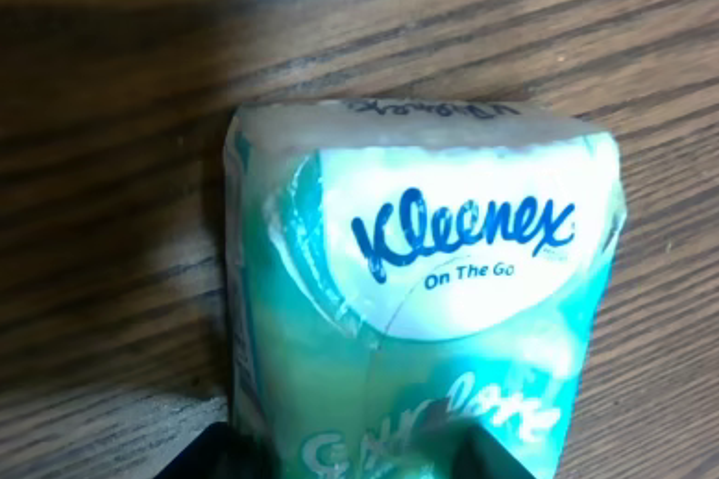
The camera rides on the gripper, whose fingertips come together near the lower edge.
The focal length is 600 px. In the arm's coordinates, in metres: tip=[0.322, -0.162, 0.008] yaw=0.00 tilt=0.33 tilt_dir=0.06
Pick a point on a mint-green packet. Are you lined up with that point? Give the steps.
Mint-green packet: pixel (426, 213)
Spot straight below the gripper: (341, 455)
Offset right in the image ≈ 0.009 m
Offset up in the image ≈ 0.043 m
Image right, in the arm's axes = (cos(yaw), sin(yaw)) = (cos(0.00), sin(0.00)) = (1.000, 0.000)
Image up, in the arm's axes = (-sin(yaw), cos(yaw)) = (0.000, 1.000)
Move = offset right × image right + offset up × image up = 0.009 × (1.000, 0.000) + 0.043 × (0.000, 1.000) = (0.009, 0.043) m
Target = tip + move = (0.322, -0.162) + (0.009, 0.043) = (0.331, -0.119) m
Length of the move = √(0.009² + 0.043²) = 0.044 m
Lined up (within 0.02 m)? 0.044 ≥ 0.02, so no
